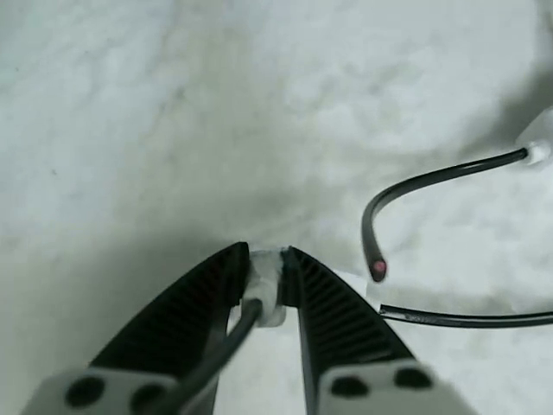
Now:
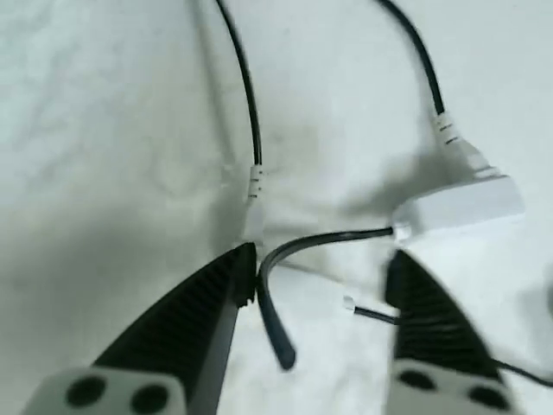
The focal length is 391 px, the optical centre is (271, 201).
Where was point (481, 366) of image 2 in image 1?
on the gripper
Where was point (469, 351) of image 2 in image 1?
on the gripper
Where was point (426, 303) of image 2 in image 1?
on the gripper
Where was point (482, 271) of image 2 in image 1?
out of view
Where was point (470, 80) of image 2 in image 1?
out of view
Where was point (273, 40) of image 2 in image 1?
out of view
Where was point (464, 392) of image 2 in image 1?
on the gripper
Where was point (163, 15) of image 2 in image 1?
out of view
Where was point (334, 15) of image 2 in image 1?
out of view
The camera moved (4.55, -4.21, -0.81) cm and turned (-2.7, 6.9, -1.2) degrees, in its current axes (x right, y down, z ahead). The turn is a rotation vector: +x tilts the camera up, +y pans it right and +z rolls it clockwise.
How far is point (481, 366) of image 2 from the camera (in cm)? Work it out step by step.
Same point in image 1: it moves with the camera, so can't triangulate
Estimated depth ≈ 8.1 cm
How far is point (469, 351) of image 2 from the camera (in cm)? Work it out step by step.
Same point in image 1: it moves with the camera, so can't triangulate
Estimated depth ≈ 8.5 cm
